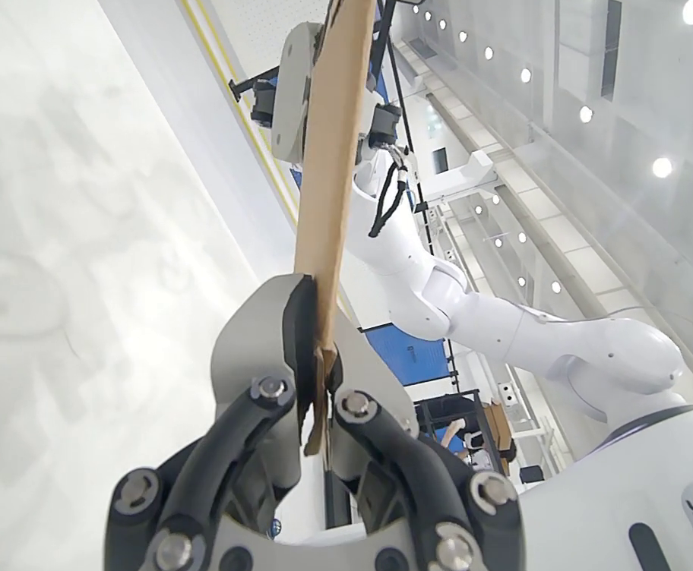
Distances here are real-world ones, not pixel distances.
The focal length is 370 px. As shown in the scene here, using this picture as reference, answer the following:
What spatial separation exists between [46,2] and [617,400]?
76.3 centimetres

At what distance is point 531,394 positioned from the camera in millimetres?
5066

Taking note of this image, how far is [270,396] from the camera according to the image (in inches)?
3.31

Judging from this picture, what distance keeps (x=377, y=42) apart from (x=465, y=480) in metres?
0.296

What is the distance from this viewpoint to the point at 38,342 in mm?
221

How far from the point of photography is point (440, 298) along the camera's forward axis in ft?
1.682

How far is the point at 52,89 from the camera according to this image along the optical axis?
11.37 inches

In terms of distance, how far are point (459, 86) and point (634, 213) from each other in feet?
11.499

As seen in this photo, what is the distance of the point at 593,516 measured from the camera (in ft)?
1.183

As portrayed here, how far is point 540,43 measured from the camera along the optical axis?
4714mm

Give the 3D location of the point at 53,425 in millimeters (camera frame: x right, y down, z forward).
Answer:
(-192, 91, 213)

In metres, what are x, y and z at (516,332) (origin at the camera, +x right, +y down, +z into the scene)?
(0.236, 0.066, 0.517)

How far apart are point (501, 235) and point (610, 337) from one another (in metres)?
5.934

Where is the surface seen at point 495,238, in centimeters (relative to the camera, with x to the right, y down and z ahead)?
(238.0, -75.4, 602.5)

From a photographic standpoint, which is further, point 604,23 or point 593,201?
point 593,201

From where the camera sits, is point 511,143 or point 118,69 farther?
point 511,143

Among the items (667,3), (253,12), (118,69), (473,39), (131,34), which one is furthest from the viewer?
(473,39)

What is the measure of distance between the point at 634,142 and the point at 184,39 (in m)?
4.560

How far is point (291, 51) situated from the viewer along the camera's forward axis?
182mm

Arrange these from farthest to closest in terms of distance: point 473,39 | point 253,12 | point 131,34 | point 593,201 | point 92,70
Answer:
point 473,39 > point 593,201 > point 253,12 > point 131,34 > point 92,70

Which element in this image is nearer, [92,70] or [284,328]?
[284,328]

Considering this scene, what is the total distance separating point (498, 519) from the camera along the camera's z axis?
0.066 meters

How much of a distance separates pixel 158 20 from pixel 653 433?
251.2cm
